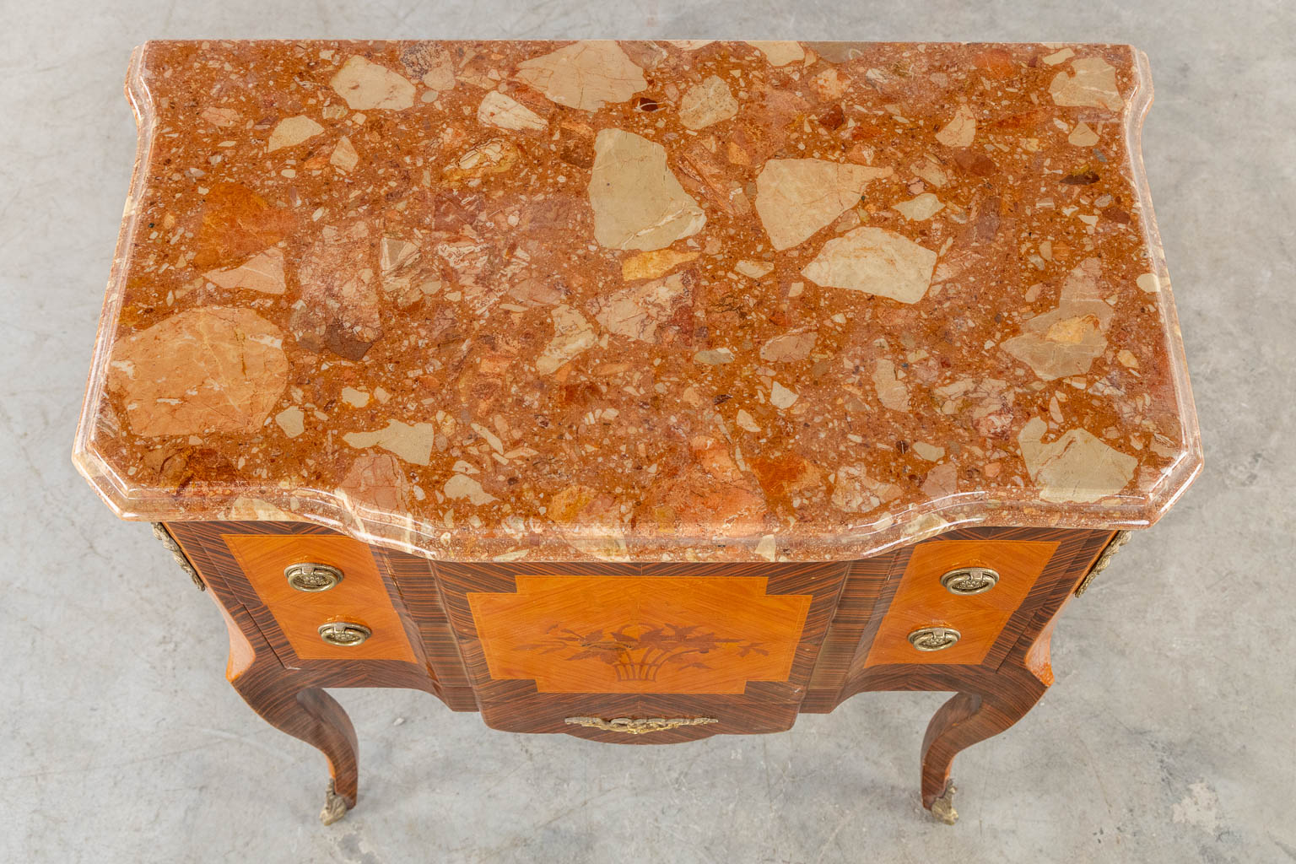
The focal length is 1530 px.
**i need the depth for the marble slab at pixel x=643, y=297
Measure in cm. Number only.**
122.4

